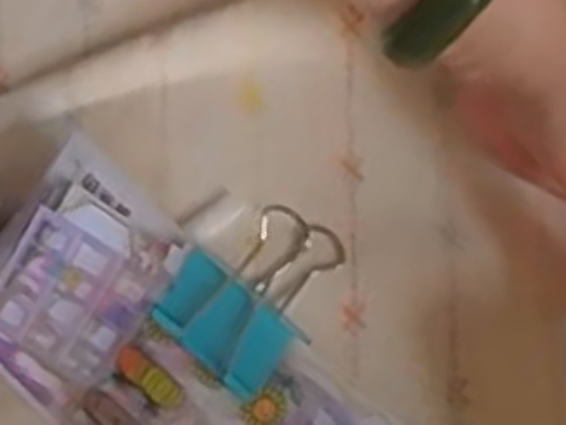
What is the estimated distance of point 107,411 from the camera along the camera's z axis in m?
0.438

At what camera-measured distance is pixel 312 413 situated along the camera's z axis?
41.8cm

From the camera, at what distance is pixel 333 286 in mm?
452

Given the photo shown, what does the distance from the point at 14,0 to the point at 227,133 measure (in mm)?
113

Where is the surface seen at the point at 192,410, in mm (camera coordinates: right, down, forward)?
(-34, 74, 431)

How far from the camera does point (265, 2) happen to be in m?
0.479

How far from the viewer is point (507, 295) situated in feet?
1.472

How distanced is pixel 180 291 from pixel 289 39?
0.117 metres

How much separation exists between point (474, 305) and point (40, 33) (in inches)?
8.48

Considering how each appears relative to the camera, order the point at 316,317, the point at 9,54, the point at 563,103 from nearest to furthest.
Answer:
the point at 563,103, the point at 316,317, the point at 9,54

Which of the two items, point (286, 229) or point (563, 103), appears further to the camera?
point (286, 229)

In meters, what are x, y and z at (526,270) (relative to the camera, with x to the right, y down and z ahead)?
(0.096, 0.023, 0.450)

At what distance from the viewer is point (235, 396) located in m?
0.427

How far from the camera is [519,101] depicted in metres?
0.410

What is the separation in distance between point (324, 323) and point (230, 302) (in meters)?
0.041

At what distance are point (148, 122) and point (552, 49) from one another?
0.575 feet

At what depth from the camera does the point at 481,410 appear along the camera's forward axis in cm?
43.6

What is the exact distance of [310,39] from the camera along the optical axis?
478mm

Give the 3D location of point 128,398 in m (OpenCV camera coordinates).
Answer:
(-0.058, 0.070, 0.438)

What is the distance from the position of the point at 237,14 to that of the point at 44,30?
0.085 metres

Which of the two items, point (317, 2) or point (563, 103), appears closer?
point (563, 103)

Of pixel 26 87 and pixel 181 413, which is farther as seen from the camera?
pixel 26 87

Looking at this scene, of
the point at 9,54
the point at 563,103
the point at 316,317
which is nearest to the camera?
the point at 563,103
